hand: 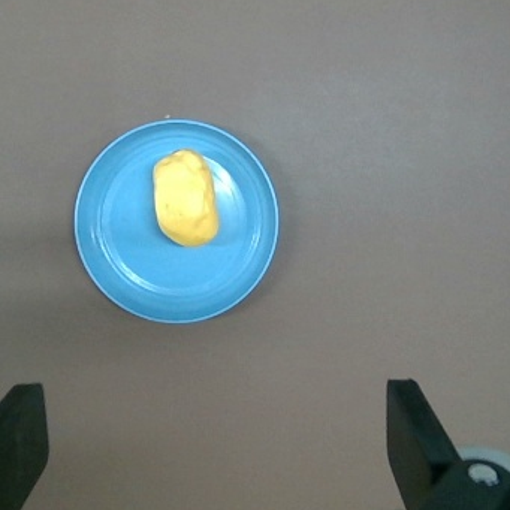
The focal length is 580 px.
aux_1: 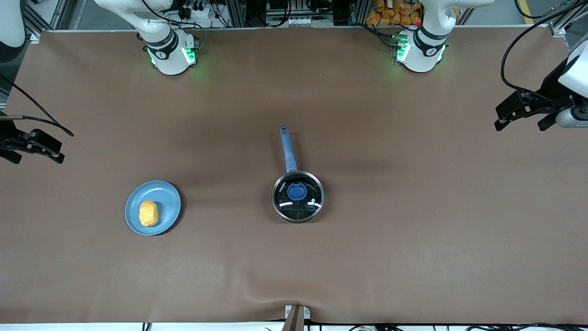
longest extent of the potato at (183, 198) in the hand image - 8.9 centimetres.
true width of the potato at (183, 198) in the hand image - 5.5 centimetres.
